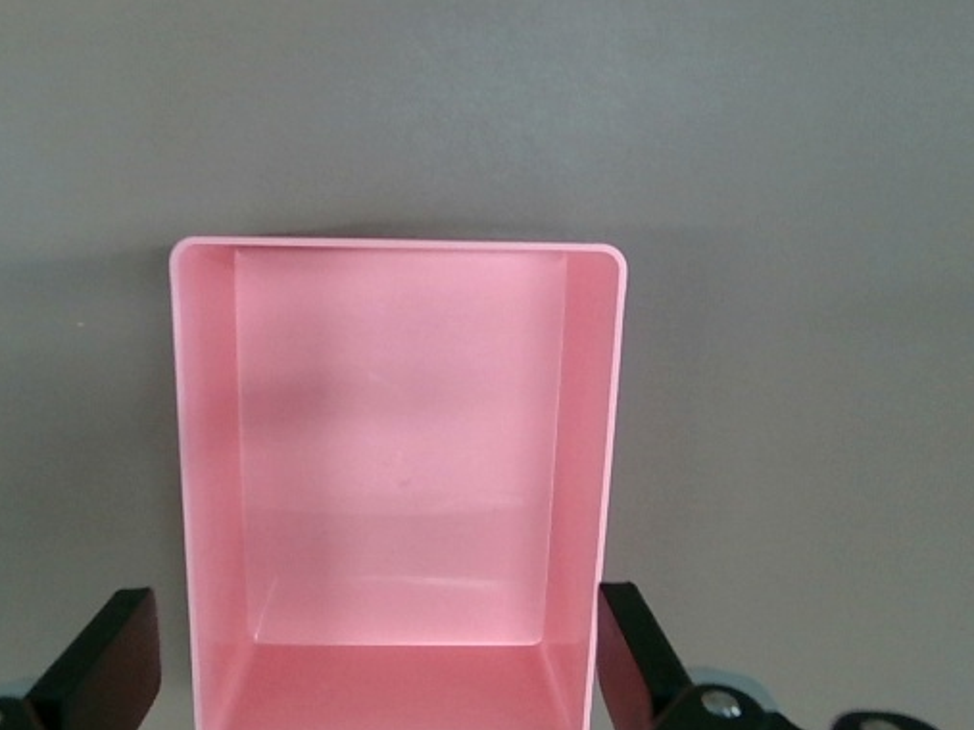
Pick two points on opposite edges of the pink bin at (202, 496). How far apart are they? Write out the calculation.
Real size ≈ 24.3 cm
Opposite edges: (183, 499), (608, 499)
Size in pixels = 608 - 183 = 425 px
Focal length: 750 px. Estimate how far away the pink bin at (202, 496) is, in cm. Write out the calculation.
Depth = focal length · real size / size in pixels = 750 · 24.3 / 425 = 42.9 cm
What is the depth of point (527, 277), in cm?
49.1
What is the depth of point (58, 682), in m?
0.115
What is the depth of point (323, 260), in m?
0.486
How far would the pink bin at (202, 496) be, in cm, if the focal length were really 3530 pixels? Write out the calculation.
Depth = focal length · real size / size in pixels = 3530 · 24.3 / 425 = 201.8 cm
